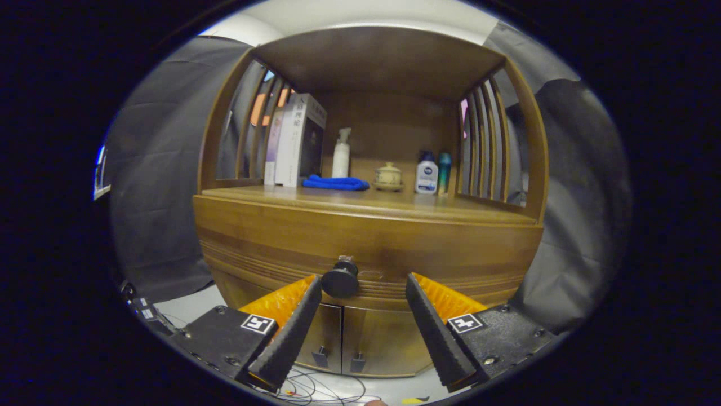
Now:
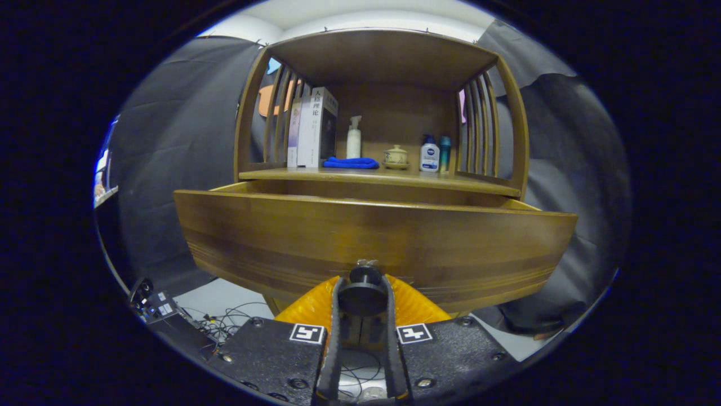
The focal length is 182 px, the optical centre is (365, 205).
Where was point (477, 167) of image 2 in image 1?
[481, 189]
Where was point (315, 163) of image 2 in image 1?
[293, 182]
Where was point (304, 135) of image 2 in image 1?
[283, 148]
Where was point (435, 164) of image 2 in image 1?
[432, 186]
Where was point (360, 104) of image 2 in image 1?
[350, 114]
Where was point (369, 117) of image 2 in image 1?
[360, 129]
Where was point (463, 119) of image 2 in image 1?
[464, 133]
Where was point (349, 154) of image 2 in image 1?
[335, 172]
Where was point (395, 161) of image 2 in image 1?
[387, 182]
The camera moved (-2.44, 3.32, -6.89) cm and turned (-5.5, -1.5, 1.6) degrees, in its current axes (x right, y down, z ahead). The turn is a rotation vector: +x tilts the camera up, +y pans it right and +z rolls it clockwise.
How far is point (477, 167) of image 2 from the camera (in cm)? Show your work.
In image 1: (481, 189)
Lens distortion: too large to triangulate
Depth ≈ 41.1 cm
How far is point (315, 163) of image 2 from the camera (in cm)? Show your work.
In image 1: (293, 182)
Lens distortion: too large to triangulate
Depth ≈ 45.1 cm
